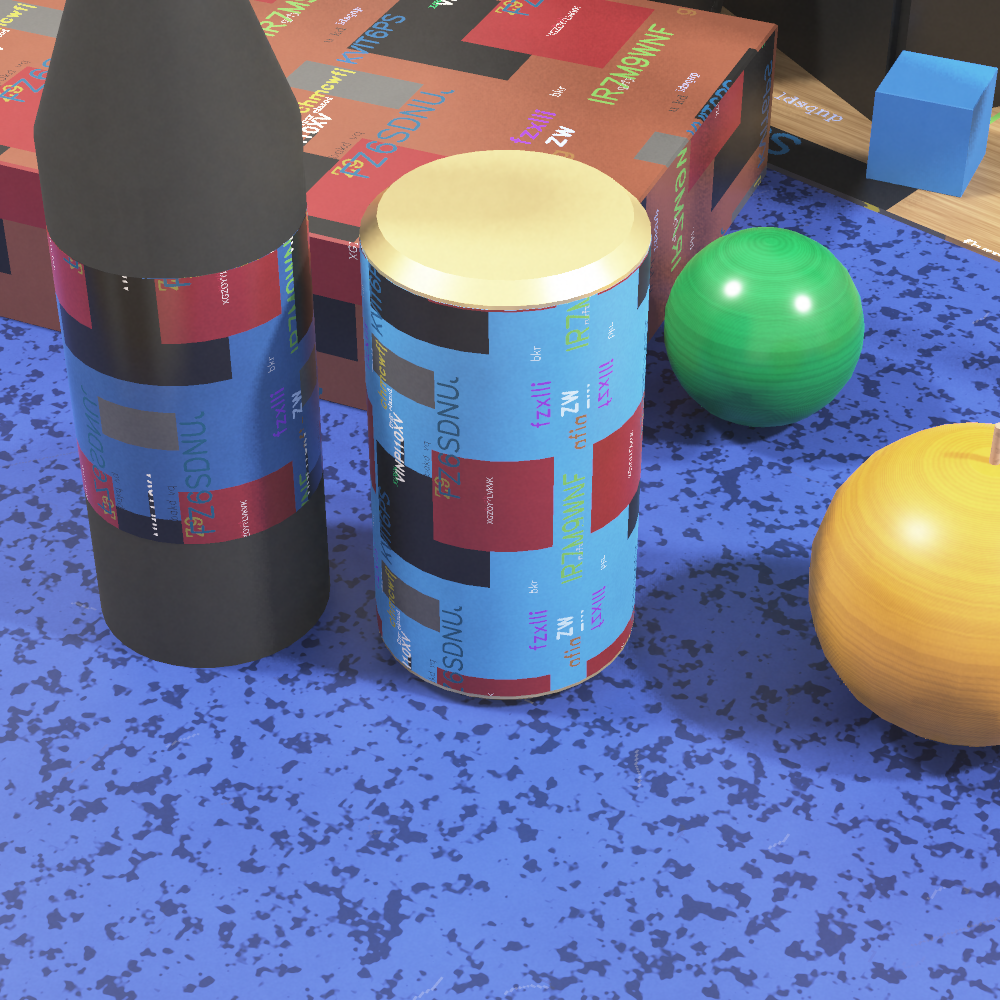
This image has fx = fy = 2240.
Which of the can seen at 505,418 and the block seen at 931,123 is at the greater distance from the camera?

block

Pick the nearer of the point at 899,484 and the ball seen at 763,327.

point at 899,484

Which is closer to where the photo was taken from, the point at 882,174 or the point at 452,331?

point at 452,331

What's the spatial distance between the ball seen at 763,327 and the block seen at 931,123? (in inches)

6.5

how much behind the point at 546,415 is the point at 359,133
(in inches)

6.7

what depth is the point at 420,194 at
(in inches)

20.1

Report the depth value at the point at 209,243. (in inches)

19.3

